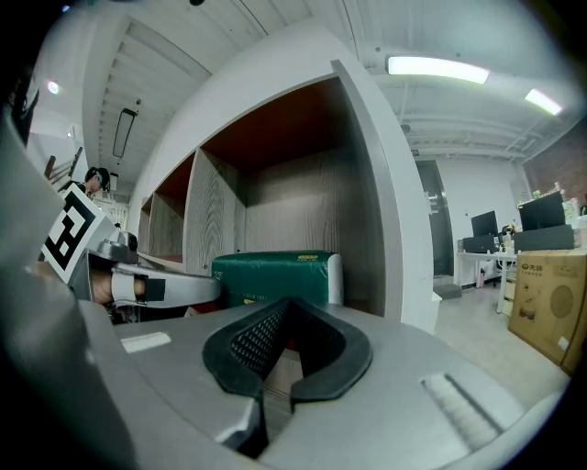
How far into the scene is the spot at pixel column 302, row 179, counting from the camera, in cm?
25.4 cm.
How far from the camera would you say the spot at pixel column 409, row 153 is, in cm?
17.4 cm.
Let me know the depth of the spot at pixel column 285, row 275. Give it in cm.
12.4 cm.
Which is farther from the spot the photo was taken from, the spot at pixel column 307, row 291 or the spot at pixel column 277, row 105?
The spot at pixel column 277, row 105.
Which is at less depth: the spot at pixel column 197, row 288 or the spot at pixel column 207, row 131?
The spot at pixel column 197, row 288.
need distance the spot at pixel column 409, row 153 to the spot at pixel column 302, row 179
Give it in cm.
19.8 cm.
